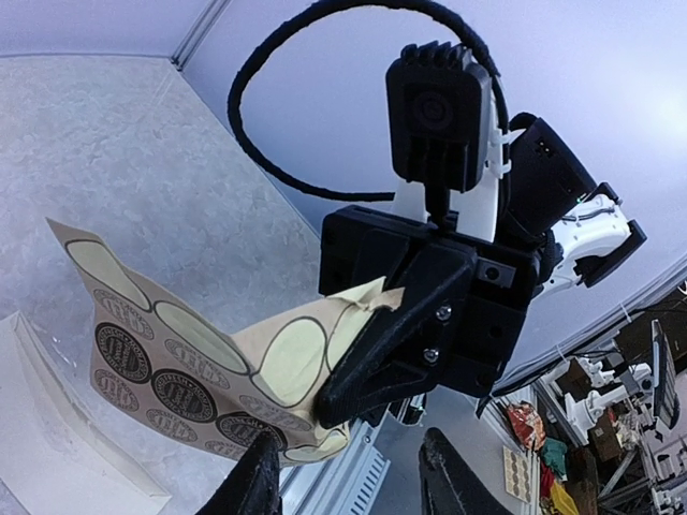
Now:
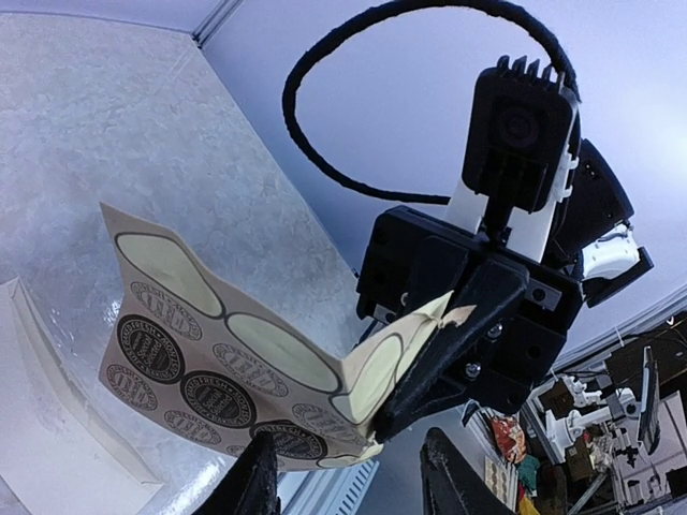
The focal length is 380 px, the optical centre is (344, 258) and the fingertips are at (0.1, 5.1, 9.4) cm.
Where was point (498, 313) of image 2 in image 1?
[440, 294]
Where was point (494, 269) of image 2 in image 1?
[432, 252]
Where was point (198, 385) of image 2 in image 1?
[164, 383]
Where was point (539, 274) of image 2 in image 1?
[491, 253]
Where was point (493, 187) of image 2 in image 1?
[421, 172]
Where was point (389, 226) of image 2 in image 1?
[335, 226]
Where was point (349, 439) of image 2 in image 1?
[295, 427]
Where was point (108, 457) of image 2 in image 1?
[117, 474]
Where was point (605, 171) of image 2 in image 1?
[560, 145]
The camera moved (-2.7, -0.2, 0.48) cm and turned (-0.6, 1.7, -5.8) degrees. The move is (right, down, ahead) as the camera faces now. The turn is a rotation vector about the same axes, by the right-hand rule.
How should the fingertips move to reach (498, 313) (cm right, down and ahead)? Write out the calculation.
In image 1: (440, 294)
Lens distortion: too large to triangulate
Estimated depth ≈ 12.1 cm
Right of the camera ≈ 5.2 cm
Down from the camera ≈ 1.9 cm
Offset = (right, down, depth) - fingertips = (5.2, 1.9, 12.1) - (0.1, 5.1, 9.4) = (5.1, -3.2, 2.7) cm
Between the fingers? no
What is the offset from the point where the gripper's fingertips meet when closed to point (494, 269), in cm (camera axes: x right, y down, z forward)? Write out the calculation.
In image 1: (432, 252)
Lens distortion: too large to triangulate
Estimated depth ≈ 13.2 cm
Right of the camera ≈ 5.5 cm
Down from the camera ≈ 0.4 cm
Offset = (right, down, depth) - fingertips = (5.5, 0.4, 13.2) - (0.1, 5.1, 9.4) = (5.4, -4.7, 3.8) cm
Between the fingers? no
